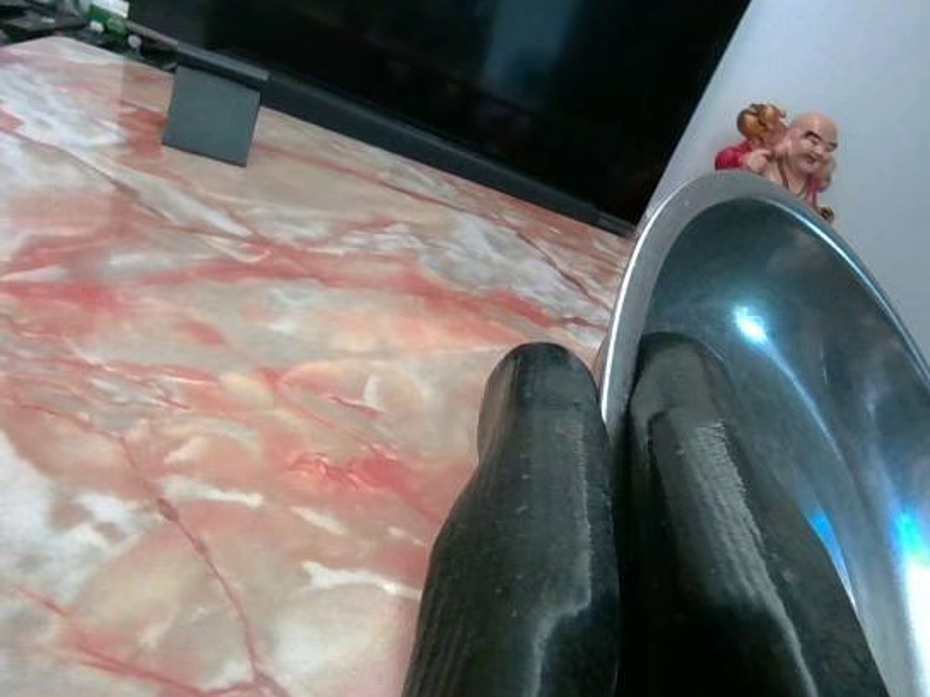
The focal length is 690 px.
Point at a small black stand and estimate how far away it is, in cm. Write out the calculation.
Pixel: (217, 91)
Endpoints: (200, 153), (224, 57)
Span in the image = √((224 - 200)² + (153 - 57)²) = 99 px
Actual span ≈ 8.5 cm
Depth = focal length × actual span / span in the image = 690 × 8.5 / 99 = 59.2 cm
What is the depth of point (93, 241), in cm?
39.4
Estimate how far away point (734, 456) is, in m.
0.067
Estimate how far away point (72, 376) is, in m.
0.296
